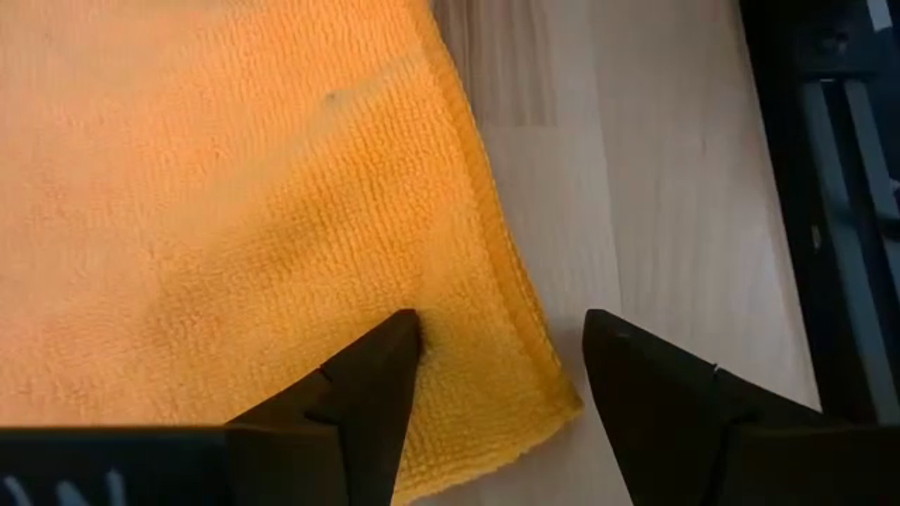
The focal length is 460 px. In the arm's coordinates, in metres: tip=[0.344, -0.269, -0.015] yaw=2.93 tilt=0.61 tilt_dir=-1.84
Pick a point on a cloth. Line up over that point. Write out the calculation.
Cloth: at (248, 196)
Where the gripper would land: (496, 337)
Offset right in the image ≈ -0.060 m
Offset up in the image ≈ 0.032 m
Image right, in the arm's axes = (cos(yaw), sin(yaw)) = (cos(2.93), sin(2.93)) = (-0.978, 0.210)
Image up, in the arm's axes = (-sin(yaw), cos(yaw)) = (-0.210, -0.978)
Move = offset right · image right + offset up · image up = -0.060 · (-0.978, 0.210) + 0.032 · (-0.210, -0.978) = (0.052, -0.044) m
New position = tip + move = (0.344, -0.269) + (0.052, -0.044) = (0.396, -0.313) m
Distance to move = √(0.052² + (-0.044)²) = 0.068 m
Lined up already (within 0.02 m)? 0.068 ≥ 0.02, so no
